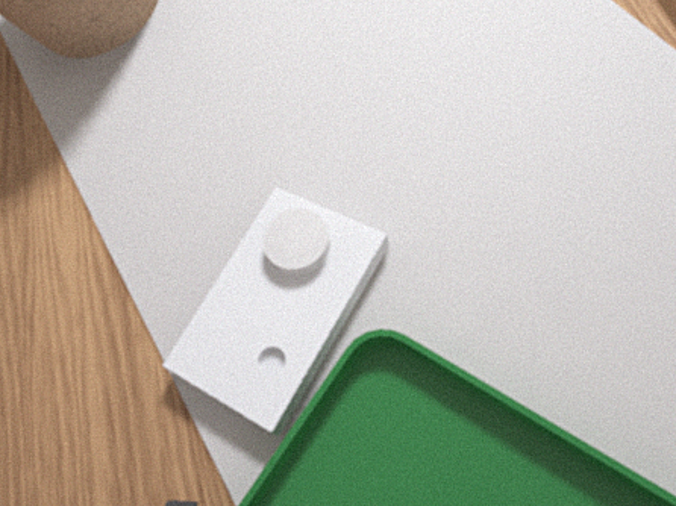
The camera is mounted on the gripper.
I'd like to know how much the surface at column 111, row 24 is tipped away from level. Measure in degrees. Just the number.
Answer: 76
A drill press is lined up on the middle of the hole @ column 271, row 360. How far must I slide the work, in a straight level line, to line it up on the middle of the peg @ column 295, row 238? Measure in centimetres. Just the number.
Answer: 6
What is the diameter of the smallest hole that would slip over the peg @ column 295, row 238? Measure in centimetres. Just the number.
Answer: 3
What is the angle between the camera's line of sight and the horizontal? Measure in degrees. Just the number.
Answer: 64
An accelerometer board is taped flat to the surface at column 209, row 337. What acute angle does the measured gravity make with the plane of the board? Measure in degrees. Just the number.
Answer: 90
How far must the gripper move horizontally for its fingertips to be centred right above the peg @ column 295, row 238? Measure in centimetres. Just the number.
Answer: 15
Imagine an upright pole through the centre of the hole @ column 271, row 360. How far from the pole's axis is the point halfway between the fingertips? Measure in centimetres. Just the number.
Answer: 10
